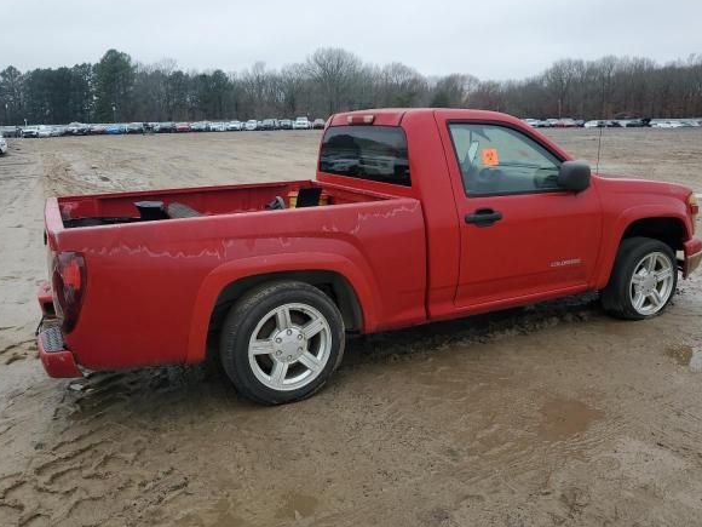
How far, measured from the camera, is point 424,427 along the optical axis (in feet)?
11.5

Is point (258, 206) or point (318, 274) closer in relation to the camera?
point (318, 274)

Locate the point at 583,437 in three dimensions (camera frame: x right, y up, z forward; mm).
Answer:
(1305, -975, 3354)

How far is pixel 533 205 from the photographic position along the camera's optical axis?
437 centimetres

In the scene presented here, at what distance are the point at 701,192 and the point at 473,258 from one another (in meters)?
11.7

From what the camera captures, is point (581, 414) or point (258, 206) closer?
point (581, 414)

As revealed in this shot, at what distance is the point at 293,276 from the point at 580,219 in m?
2.31

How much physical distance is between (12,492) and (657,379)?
3.91 meters

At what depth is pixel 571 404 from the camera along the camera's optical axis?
3.73 metres

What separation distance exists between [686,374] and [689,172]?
16284 millimetres

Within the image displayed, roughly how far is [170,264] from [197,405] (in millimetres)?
1025

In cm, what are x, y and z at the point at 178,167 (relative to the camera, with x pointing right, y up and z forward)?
(-659, 366, 2283)

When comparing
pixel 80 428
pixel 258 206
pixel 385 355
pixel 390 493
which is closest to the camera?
pixel 390 493

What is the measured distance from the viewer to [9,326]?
5292mm

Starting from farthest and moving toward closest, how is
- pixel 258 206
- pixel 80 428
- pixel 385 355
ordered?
pixel 258 206
pixel 385 355
pixel 80 428

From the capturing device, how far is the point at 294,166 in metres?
22.1

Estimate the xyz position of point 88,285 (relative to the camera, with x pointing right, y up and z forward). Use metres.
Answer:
(-1.40, -0.12, 3.21)

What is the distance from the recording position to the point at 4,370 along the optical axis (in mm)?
4394

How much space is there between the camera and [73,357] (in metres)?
3.32

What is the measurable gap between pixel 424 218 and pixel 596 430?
64.6 inches

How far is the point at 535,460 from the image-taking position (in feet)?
10.3

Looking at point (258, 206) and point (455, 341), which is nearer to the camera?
point (455, 341)

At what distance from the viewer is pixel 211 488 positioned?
2986mm
